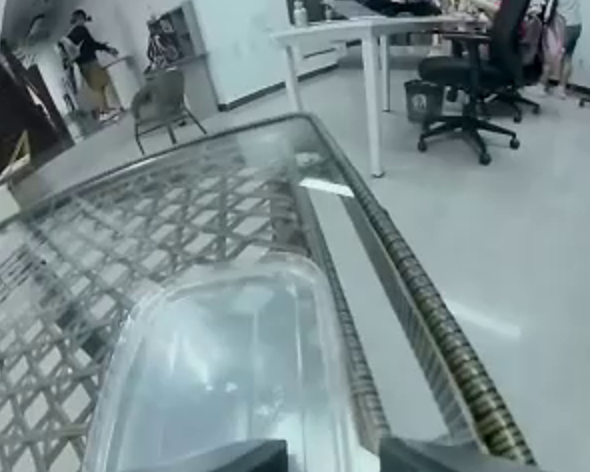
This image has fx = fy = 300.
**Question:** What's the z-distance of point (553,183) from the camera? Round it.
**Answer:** ~1.3 meters

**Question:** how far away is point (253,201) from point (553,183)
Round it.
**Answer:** ~1.7 meters

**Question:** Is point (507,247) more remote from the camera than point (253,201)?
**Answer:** yep

